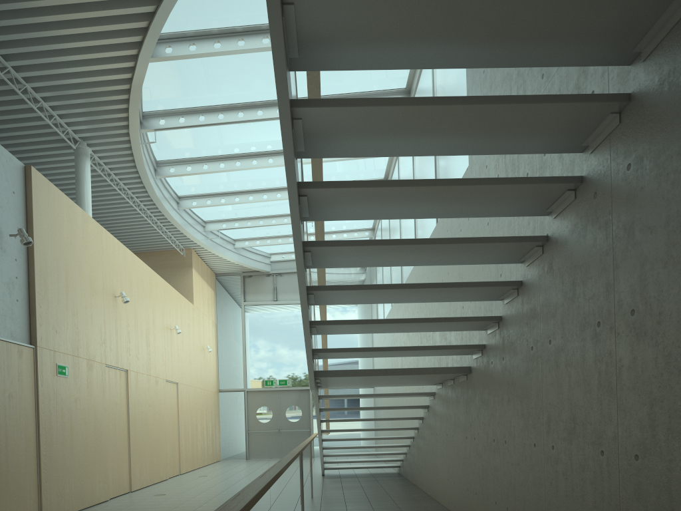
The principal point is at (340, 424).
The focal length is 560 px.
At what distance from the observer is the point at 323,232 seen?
15.4 ft

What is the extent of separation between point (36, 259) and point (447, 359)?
487 cm

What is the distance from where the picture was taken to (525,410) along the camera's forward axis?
156 inches

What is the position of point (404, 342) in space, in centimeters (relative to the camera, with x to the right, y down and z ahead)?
(114, -147, 1006)

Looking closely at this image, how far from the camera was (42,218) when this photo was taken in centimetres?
668

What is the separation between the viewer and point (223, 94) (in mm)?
8286

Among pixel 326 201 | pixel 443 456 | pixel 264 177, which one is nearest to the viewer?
pixel 326 201

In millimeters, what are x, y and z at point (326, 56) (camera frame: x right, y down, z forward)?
(-60, -1555, 2385)

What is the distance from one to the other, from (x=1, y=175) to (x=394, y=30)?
5435 mm

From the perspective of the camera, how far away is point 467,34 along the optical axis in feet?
7.46

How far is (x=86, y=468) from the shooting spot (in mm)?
7668

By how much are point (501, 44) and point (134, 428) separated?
852cm

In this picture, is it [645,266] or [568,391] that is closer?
[645,266]

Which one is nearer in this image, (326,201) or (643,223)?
(643,223)

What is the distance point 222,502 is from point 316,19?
646 centimetres

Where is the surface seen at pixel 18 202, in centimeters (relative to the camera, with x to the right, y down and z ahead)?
(-359, -247, 629)

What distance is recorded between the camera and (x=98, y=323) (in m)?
8.23

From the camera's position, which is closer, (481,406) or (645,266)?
(645,266)

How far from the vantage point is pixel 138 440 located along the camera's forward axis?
9804 mm

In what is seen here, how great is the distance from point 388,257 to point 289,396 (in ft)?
44.8

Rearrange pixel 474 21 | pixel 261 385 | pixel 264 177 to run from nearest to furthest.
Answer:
pixel 474 21, pixel 264 177, pixel 261 385

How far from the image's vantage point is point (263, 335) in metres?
17.2

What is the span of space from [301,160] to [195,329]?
1068cm
